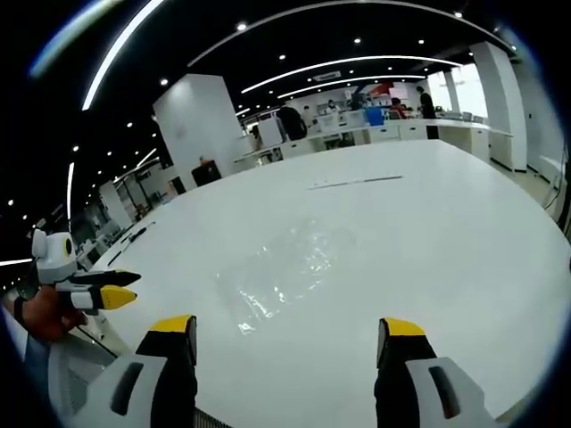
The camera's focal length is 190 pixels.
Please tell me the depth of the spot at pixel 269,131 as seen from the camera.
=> 2.28 m
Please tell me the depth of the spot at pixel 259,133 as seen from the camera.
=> 2.38 m
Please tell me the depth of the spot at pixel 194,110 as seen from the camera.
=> 2.22 m
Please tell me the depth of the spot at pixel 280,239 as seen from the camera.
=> 0.38 m
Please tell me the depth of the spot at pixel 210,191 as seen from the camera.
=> 1.12 m
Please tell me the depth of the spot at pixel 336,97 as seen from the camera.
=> 5.01 m
